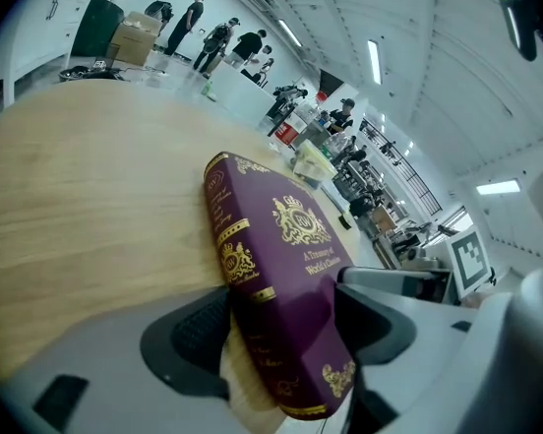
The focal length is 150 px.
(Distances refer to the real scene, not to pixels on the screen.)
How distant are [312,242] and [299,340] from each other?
84 millimetres

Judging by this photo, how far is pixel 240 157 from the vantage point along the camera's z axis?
0.15m

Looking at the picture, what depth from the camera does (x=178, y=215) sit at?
11.4 centimetres

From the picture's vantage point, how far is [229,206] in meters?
0.11

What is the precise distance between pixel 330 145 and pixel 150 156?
19.32 inches

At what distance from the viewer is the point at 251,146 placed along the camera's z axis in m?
0.33

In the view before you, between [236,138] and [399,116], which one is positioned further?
[399,116]

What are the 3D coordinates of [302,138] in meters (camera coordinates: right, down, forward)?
(0.467, -1.219, 2.085)

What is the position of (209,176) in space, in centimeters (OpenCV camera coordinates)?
(-6.0, -3.8, 13.3)

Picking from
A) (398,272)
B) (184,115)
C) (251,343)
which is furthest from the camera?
(184,115)

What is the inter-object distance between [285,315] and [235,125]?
1.378 feet

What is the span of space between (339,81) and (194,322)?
5.93 m

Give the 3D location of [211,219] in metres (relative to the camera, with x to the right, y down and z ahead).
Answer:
(-0.050, 0.003, 0.120)

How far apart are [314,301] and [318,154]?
40.3 cm

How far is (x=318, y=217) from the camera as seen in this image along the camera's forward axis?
7.47 inches

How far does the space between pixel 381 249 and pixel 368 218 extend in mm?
786

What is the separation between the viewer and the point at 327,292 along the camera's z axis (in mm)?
106

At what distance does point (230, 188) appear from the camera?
0.11 meters

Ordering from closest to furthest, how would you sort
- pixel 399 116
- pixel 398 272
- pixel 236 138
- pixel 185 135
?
pixel 398 272 → pixel 185 135 → pixel 236 138 → pixel 399 116

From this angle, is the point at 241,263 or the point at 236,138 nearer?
the point at 241,263

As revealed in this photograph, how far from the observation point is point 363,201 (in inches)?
127.24

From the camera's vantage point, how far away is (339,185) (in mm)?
3720

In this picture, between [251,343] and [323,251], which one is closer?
[251,343]
